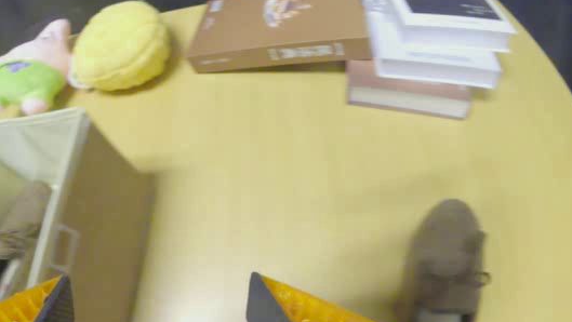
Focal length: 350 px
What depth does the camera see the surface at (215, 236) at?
Close to 380 mm.

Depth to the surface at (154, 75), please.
Its depth is about 513 mm.

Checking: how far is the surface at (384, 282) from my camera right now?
Approximately 338 mm.

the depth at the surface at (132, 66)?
That's 463 mm.

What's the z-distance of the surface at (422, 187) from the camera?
Estimated at 394 mm.

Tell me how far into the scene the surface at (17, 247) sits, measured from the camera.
The surface at (17, 247) sits about 287 mm away.

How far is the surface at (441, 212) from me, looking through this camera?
It's roughly 321 mm from the lens.

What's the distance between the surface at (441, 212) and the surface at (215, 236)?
Approximately 241 mm.

